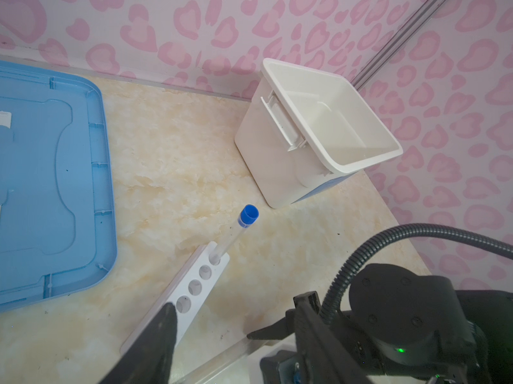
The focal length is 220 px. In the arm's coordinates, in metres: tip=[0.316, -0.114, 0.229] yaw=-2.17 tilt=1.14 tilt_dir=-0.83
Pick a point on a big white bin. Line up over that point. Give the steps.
Big white bin: pixel (311, 133)
Where the gripper would land: (148, 342)
Offset right in the picture ≈ 0.154 m
Offset up in the picture ≈ 0.239 m
Picture right, in the arm's axes = (cos(yaw), sin(yaw)) = (cos(-2.17), sin(-2.17)) = (-0.564, -0.826)
Picture up, in the arm's axes = (-sin(yaw), cos(yaw)) = (0.826, -0.564)
Move = offset right × picture right + offset up × picture up = 0.154 × (-0.564, -0.826) + 0.239 × (0.826, -0.564) = (0.111, -0.262) m
Goal = tip + move = (0.316, -0.114) + (0.111, -0.262) = (0.427, -0.376) m
Distance to move = √(0.111² + (-0.262)²) = 0.285 m
Already lined up (within 0.02 m)? 0.285 ≥ 0.02, so no
